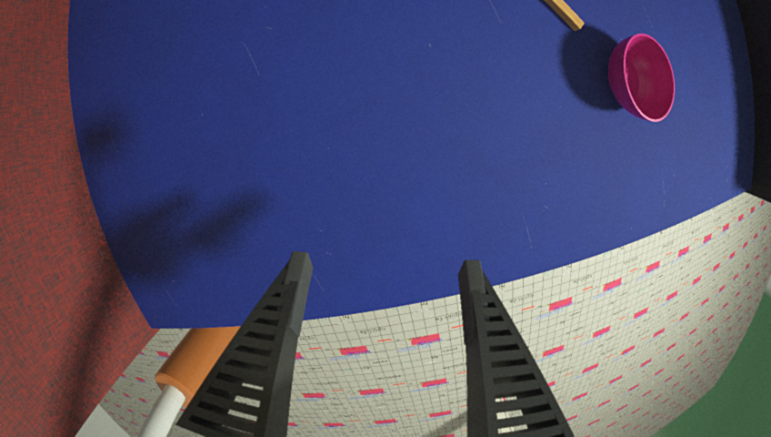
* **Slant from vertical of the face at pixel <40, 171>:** 0°
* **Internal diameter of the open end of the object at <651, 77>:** 77 mm
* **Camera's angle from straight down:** 19°
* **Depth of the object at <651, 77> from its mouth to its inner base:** 38 mm
